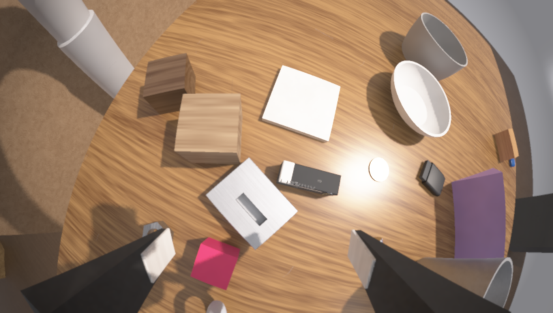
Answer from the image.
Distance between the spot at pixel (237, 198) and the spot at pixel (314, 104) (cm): 11.8
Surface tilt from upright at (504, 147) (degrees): 0
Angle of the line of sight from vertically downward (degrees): 14
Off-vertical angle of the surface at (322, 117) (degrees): 90
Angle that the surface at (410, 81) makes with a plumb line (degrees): 50
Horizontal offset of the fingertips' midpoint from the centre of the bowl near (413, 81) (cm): 23.9
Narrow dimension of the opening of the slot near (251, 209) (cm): 0.9
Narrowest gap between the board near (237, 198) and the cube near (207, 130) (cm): 0.3
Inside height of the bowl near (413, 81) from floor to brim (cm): 2.7
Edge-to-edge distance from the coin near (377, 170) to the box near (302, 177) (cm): 4.3
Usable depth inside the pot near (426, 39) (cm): 6.0
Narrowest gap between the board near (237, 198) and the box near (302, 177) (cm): 0.5
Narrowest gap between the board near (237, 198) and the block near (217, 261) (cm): 1.2
